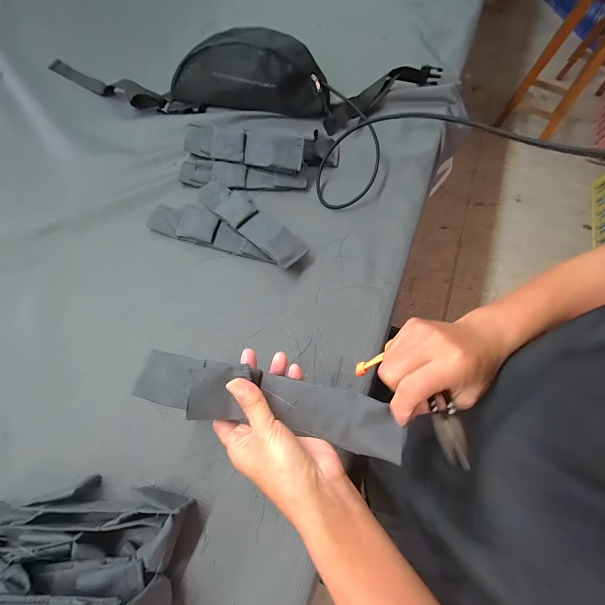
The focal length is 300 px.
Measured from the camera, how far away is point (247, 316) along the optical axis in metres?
0.407

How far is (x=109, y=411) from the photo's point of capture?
358 millimetres

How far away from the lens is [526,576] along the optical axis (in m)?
0.164

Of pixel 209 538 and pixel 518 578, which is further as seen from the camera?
pixel 209 538

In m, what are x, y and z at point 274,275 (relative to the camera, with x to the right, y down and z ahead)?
(-0.039, -0.038, 0.421)

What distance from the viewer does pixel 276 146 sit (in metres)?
0.461

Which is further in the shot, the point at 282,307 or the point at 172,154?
the point at 172,154

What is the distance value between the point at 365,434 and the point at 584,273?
260 millimetres

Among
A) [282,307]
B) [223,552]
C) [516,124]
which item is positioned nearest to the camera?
[223,552]

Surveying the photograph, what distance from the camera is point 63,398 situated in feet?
1.175

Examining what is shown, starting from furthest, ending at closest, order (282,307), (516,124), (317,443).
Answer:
(516,124) → (282,307) → (317,443)

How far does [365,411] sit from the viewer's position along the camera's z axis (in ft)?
0.787

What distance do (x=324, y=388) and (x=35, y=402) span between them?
347mm

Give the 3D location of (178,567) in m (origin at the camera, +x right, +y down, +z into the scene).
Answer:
(-0.119, 0.253, 0.290)

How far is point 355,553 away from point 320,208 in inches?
16.11

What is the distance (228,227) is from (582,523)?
0.439 meters

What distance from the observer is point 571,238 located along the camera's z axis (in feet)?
4.852

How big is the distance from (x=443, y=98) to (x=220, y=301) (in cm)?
56.4

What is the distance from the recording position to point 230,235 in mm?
438

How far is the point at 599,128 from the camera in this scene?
1.748m

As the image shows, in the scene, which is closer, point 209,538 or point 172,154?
point 209,538

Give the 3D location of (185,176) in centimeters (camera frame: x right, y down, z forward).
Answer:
(-18.6, -20.1, 48.4)

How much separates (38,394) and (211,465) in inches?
8.87
